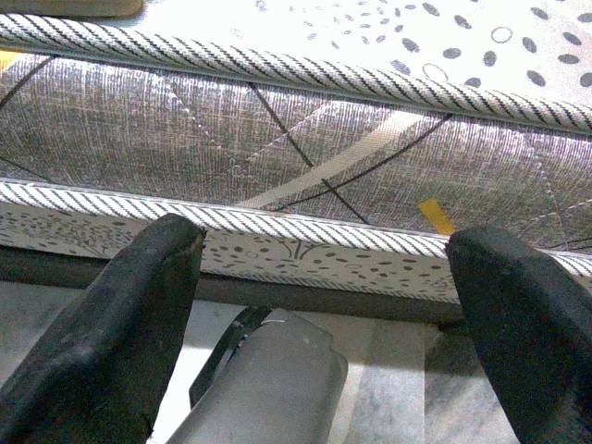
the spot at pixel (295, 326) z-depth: 23.2 centimeters
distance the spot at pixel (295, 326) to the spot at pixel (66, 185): 14.5 centimeters
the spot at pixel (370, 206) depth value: 16.1 centimeters
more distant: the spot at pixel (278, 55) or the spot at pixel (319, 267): the spot at pixel (319, 267)
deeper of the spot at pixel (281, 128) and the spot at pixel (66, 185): the spot at pixel (66, 185)
